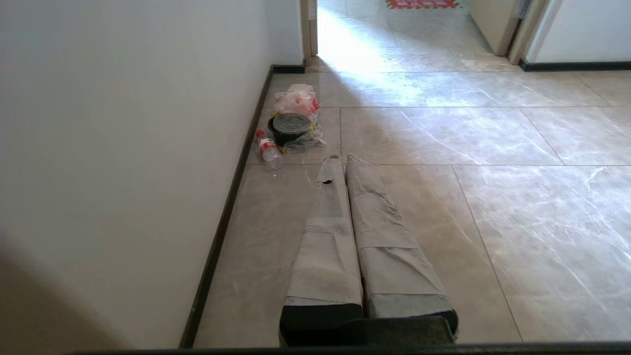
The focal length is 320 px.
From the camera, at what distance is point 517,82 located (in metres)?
1.650

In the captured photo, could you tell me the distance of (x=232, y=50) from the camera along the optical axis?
1086mm

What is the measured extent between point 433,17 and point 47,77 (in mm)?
2648

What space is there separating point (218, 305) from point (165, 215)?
301 mm

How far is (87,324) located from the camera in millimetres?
440

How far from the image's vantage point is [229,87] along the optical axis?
1.054m

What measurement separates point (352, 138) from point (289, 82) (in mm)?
599

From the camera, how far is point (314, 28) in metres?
1.822

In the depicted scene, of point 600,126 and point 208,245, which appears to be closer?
point 208,245

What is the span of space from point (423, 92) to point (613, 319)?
1.142 metres

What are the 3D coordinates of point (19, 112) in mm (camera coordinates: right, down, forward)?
(-317, -75, 341)

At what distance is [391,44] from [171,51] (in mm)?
1723

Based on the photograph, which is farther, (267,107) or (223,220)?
(267,107)

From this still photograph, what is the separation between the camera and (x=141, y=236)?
56.5 cm

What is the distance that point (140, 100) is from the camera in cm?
55.9

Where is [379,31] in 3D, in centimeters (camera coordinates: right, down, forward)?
(43.9, -106.1, 225.4)

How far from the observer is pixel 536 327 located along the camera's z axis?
0.756 metres

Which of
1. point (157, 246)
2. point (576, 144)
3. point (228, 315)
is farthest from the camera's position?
point (576, 144)

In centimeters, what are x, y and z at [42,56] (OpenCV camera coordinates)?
(-31.6, -14.5, 36.7)

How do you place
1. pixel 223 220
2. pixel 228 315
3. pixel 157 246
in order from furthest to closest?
pixel 223 220
pixel 228 315
pixel 157 246

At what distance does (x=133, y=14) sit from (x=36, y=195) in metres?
0.344

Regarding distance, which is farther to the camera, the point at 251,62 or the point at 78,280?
the point at 251,62

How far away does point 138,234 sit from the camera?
55.5cm
